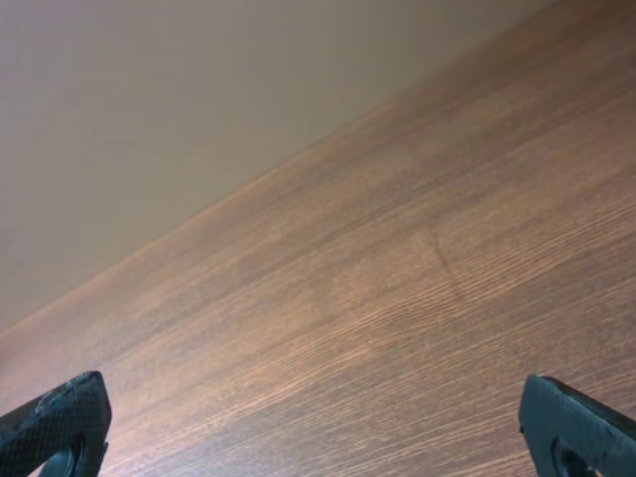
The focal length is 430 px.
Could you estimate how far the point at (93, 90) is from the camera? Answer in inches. 20.8 inches
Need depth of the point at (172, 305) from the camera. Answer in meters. 0.491 meters
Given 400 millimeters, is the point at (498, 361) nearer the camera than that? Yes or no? Yes
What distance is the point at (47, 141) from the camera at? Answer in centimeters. 55.5 centimeters
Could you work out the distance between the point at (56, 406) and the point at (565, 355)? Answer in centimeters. 24.6 centimeters
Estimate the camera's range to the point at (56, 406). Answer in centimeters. 7.6 centimeters
